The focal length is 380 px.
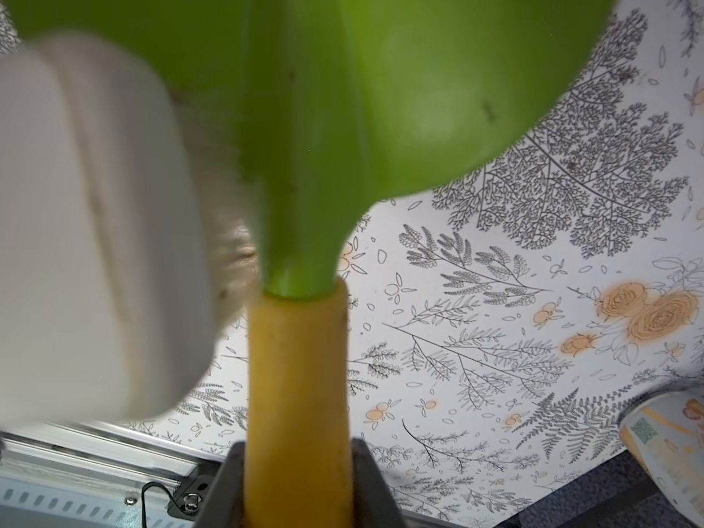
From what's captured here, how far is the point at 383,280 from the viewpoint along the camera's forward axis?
0.220 meters

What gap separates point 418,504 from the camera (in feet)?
1.264

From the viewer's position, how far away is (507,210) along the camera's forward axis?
0.211 metres

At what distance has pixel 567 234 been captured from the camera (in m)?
0.230

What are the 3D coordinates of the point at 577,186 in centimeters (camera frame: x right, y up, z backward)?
(11.3, 3.8, -21.3)

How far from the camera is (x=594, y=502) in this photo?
0.464 m

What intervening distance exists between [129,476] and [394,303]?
9.49 inches

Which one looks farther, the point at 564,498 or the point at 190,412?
the point at 564,498

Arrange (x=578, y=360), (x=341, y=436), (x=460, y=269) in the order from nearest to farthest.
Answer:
(x=341, y=436), (x=460, y=269), (x=578, y=360)

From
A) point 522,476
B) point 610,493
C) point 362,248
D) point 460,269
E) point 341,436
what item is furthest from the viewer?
point 610,493

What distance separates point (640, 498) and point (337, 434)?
20.02 inches

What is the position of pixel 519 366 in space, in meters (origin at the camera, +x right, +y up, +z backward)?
(0.115, -0.067, -0.291)

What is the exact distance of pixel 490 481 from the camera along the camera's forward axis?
383 mm

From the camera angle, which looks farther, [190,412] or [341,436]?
[190,412]

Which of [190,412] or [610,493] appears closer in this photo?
[190,412]

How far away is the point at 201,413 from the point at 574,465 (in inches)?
13.75

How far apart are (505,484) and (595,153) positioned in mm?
311

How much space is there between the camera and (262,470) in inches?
2.58

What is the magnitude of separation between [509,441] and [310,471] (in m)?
0.332

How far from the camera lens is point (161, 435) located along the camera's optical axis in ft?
0.838

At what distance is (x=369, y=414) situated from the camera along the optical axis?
288 millimetres

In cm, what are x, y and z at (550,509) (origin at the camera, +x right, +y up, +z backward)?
(22.4, -26.5, -48.8)

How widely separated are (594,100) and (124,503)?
0.404 m
